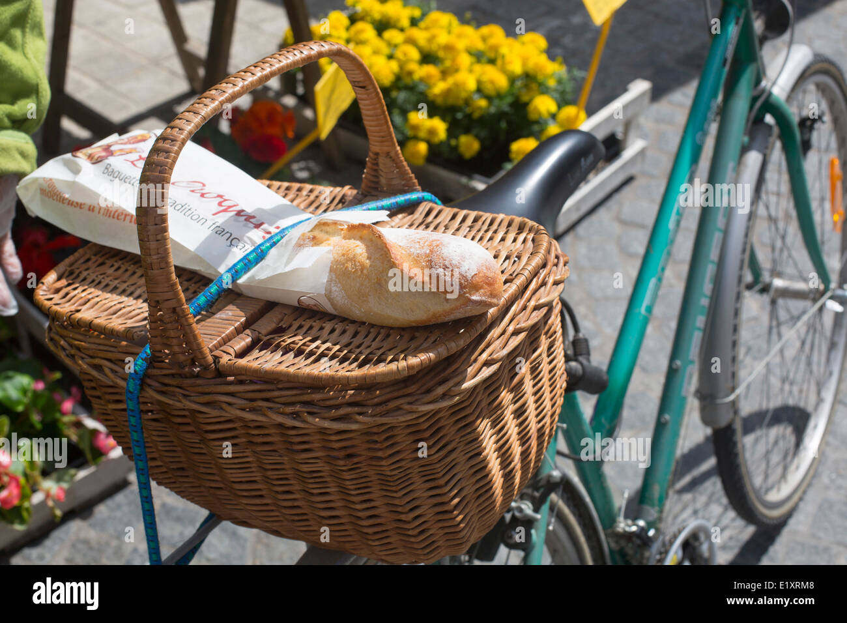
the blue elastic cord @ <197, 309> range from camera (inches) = 35.7
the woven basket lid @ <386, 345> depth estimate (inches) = 35.1
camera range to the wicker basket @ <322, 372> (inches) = 33.4
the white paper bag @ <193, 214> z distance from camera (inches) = 38.2
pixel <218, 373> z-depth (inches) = 34.7
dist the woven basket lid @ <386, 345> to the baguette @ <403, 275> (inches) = 2.2
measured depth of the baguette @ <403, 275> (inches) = 34.5
